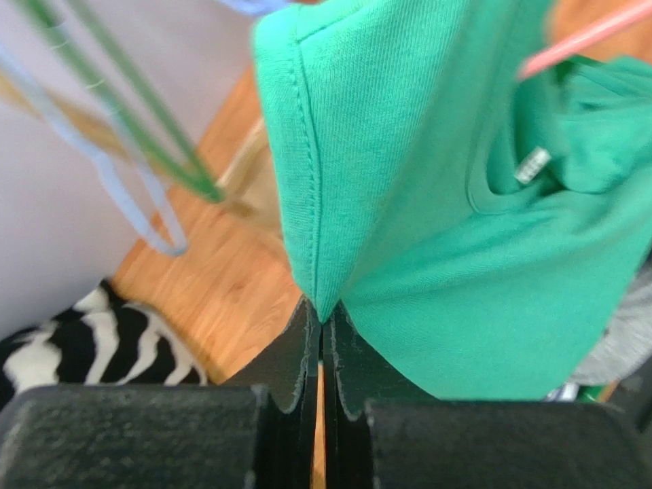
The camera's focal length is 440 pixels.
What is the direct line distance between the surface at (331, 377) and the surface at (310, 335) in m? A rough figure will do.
0.02 meters.

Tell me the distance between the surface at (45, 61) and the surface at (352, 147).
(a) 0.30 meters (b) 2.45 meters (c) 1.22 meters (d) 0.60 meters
d

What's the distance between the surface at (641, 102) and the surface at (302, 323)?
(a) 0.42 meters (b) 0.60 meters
a

